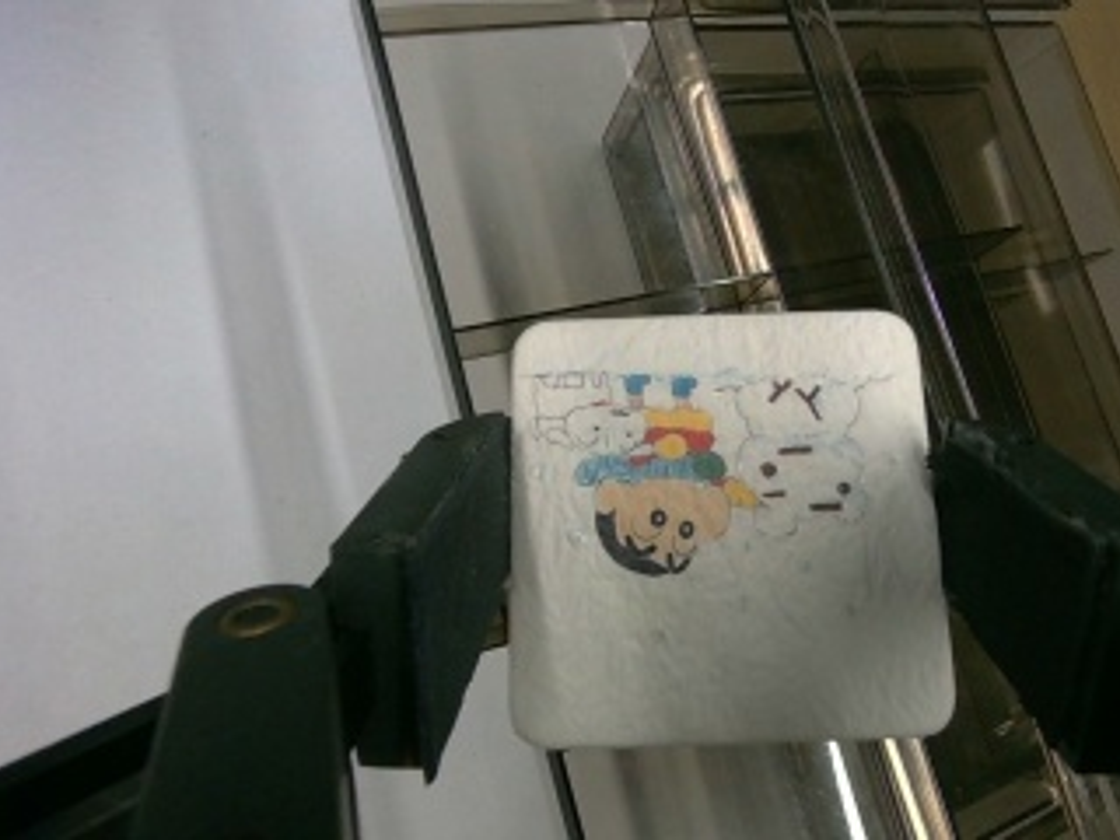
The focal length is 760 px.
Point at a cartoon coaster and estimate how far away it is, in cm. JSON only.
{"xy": [726, 603], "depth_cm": 9.0}
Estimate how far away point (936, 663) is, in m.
0.089
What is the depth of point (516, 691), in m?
0.090
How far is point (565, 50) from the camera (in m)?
0.250
